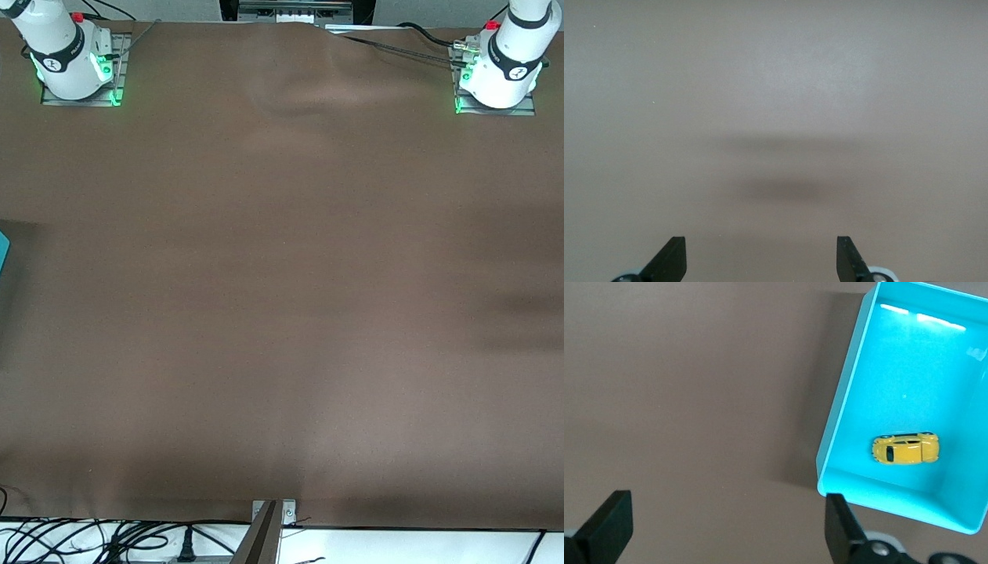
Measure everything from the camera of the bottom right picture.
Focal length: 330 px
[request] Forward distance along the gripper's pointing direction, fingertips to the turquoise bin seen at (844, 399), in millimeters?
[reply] Around 297 millimeters forward.
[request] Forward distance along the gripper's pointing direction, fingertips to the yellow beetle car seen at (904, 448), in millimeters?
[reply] Around 352 millimeters forward.
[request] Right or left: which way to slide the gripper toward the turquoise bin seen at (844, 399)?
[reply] Right, no doubt.
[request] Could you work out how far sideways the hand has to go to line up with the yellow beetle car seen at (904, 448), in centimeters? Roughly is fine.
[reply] 26 centimeters to the right to line up with the yellow beetle car seen at (904, 448).
